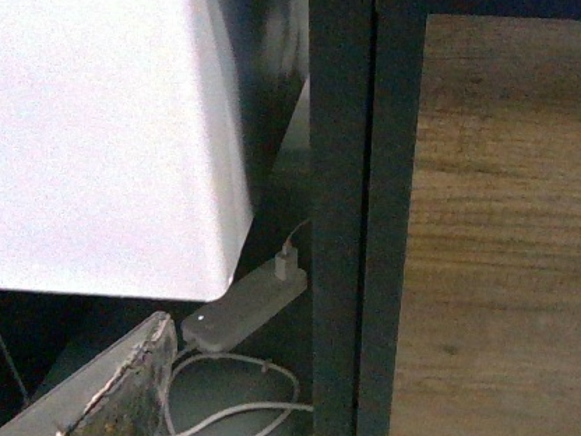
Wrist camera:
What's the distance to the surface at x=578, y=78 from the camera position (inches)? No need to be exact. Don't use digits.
Twelve inches
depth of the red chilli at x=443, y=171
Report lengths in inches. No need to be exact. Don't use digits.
No red chilli visible
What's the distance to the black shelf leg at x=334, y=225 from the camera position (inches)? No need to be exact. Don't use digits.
Sixteen inches
